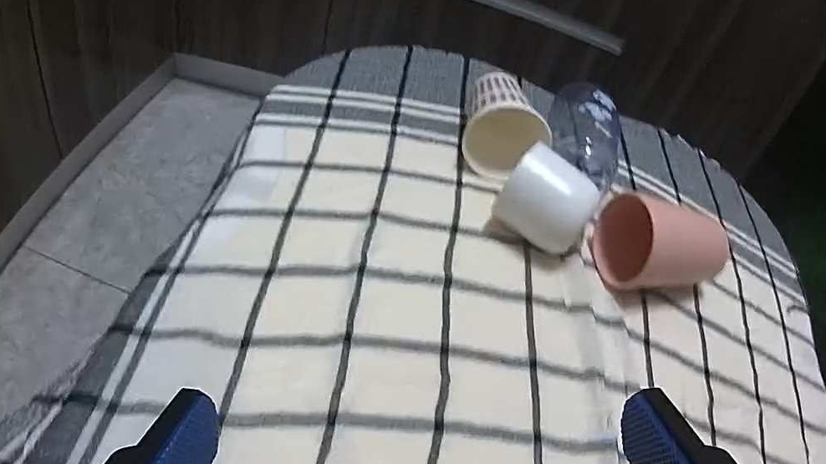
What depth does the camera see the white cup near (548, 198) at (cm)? ~35.9 cm
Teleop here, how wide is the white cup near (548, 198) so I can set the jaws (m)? ~0.068 m
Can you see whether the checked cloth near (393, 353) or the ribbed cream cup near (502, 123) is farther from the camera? the ribbed cream cup
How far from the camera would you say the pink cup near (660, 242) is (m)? ~0.345 m
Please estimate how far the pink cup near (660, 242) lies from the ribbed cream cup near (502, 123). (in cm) ~16.0 cm
